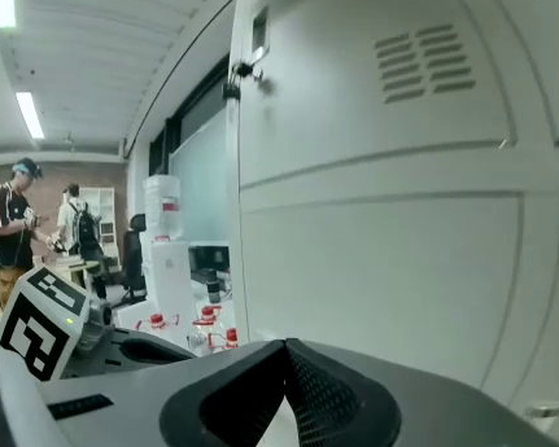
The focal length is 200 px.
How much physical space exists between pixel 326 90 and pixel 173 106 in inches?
120.44

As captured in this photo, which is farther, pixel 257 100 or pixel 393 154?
pixel 257 100

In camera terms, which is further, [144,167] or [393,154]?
[144,167]

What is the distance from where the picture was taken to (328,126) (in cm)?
16.2

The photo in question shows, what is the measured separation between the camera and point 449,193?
0.341 feet

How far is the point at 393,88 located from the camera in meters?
0.123

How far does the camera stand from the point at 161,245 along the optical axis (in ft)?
4.064

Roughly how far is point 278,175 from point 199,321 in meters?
0.964

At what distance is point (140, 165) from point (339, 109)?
4089 mm

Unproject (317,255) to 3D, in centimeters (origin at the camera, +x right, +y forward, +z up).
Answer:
(3.4, 17.5, -2.9)

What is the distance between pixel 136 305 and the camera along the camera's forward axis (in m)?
1.235

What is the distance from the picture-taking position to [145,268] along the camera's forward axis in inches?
51.25

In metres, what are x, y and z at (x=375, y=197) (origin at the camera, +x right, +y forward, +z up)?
(0.071, 0.138, 0.020)

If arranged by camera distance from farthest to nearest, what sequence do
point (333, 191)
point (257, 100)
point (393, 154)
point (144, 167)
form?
point (144, 167) → point (257, 100) → point (333, 191) → point (393, 154)

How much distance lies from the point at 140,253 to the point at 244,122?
2315 millimetres

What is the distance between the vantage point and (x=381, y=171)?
13.4cm

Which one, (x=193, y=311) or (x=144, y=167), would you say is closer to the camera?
(x=193, y=311)

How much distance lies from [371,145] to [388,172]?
2.5 centimetres

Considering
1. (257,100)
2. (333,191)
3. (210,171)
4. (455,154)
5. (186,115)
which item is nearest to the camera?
(455,154)

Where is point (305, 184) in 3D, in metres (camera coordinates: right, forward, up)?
(0.024, 0.181, 0.036)

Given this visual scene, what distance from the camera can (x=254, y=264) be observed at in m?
0.234

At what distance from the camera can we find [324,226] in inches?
6.64

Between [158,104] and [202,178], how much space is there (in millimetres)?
1465
